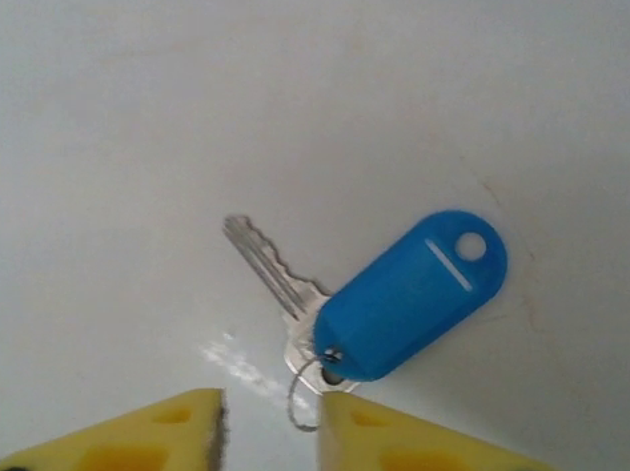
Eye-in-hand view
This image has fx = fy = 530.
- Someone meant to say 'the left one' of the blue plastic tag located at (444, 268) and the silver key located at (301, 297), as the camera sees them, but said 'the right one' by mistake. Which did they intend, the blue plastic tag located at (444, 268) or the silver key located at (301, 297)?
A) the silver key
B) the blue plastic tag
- A
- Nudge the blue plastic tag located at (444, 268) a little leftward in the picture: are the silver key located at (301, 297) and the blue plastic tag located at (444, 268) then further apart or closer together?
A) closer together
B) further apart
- A
